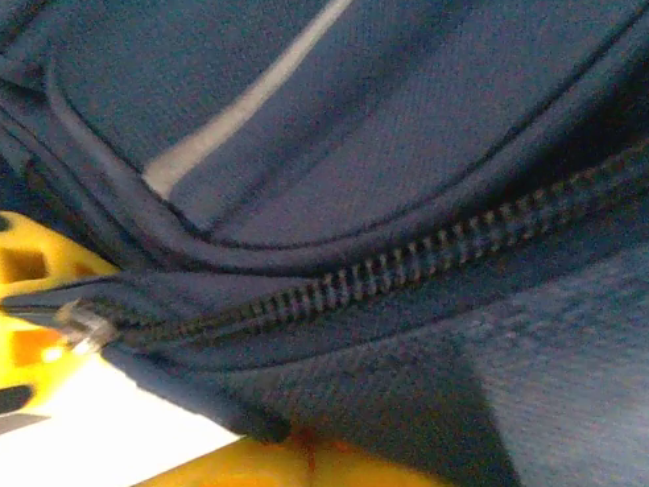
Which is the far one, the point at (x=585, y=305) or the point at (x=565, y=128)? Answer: the point at (x=565, y=128)
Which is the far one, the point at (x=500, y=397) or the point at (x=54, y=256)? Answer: the point at (x=54, y=256)
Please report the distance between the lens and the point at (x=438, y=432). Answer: ~7.5cm
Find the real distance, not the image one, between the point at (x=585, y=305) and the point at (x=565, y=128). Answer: ~5.2cm
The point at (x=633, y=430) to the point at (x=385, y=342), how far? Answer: ~3.5cm
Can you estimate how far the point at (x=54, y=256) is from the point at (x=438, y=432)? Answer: ~10.6cm
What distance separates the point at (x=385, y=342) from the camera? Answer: ~7.4cm
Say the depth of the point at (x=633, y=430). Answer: ~7.1cm
